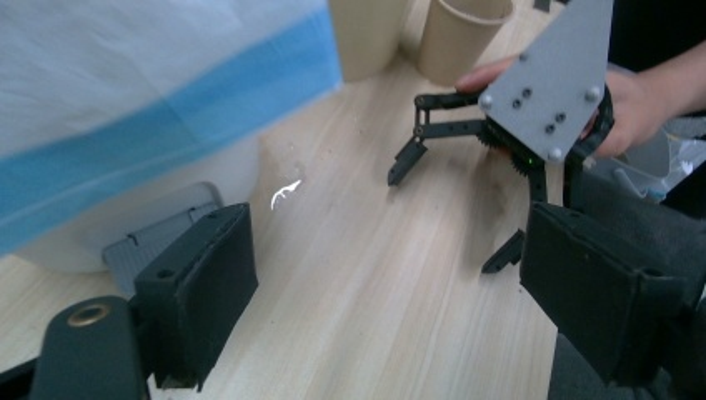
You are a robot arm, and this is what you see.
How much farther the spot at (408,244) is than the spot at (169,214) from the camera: 6 centimeters.
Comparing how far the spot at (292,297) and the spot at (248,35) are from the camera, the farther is the spot at (292,297).
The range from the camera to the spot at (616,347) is 6 centimeters.
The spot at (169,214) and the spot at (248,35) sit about 17 centimeters from each other.
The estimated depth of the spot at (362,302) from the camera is 25 centimeters.
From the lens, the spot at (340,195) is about 29 centimeters away.
